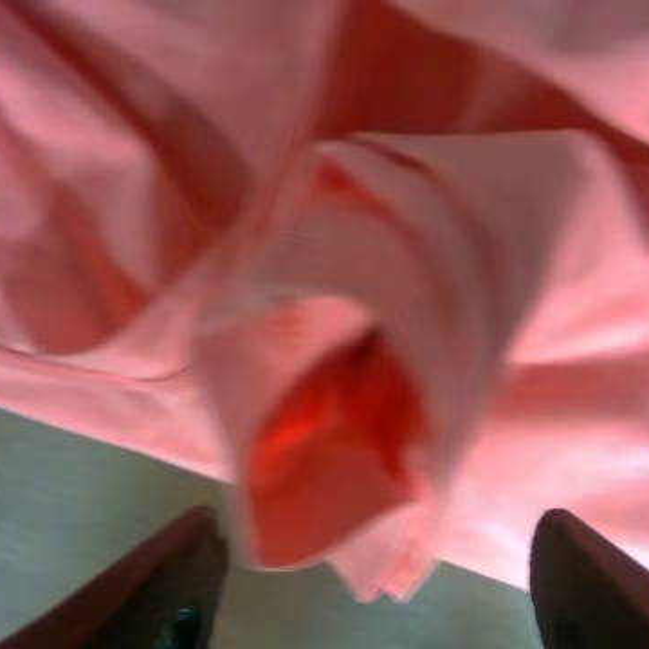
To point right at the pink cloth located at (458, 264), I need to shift 0.016 m to the right and 0.034 m up.
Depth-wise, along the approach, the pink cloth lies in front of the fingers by 0.038 m.
